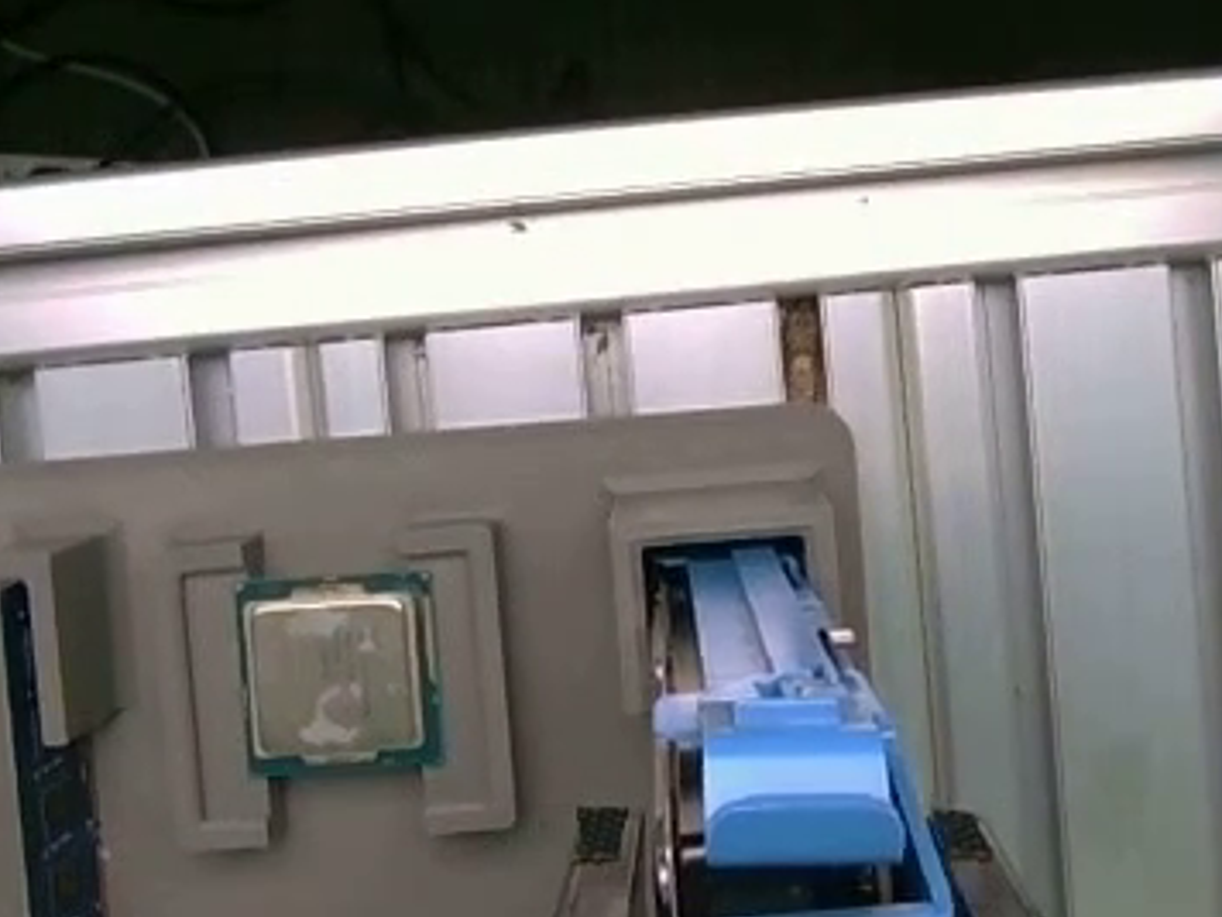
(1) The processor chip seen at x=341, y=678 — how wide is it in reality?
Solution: ~0.035 metres
